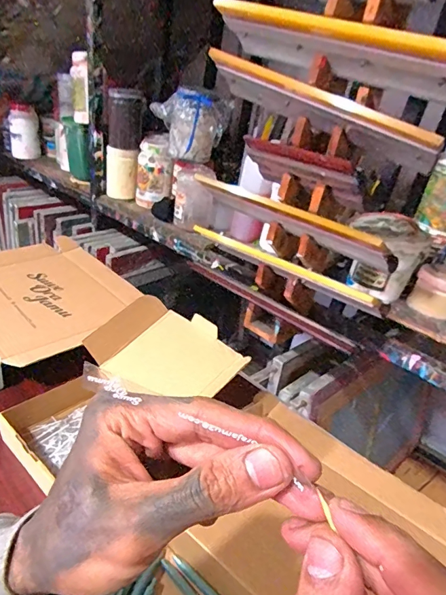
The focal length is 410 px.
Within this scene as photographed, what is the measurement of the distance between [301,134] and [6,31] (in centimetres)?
90.9

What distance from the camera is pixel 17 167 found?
151.0 centimetres

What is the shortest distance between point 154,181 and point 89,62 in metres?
0.311

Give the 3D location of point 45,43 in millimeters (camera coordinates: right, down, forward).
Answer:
(-502, -692, 1195)

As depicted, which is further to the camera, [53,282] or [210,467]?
[53,282]

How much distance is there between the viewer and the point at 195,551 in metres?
0.394

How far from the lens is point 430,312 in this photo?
0.827 meters

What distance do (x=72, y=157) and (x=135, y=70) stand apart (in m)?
0.310

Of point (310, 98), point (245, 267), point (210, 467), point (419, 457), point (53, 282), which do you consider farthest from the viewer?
point (419, 457)

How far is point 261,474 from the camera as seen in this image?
0.501ft

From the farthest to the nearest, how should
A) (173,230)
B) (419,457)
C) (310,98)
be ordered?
(419,457) → (173,230) → (310,98)

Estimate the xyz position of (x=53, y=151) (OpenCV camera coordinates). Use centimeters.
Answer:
(-59.1, -49.3, 143.2)

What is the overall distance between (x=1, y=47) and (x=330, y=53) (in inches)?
37.97

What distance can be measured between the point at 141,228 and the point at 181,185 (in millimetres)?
167

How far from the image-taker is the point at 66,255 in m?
0.867

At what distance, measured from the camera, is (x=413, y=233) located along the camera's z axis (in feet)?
2.659

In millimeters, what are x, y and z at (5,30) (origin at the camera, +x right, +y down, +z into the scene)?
(-568, -679, 1102)

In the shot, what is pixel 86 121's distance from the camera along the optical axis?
1.136 m

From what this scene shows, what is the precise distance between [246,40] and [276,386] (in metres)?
0.585

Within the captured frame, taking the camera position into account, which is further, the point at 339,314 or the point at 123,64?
the point at 123,64

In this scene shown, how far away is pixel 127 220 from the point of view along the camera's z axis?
1.106m

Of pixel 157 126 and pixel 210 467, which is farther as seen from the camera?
pixel 157 126

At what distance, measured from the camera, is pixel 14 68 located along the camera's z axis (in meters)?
1.216
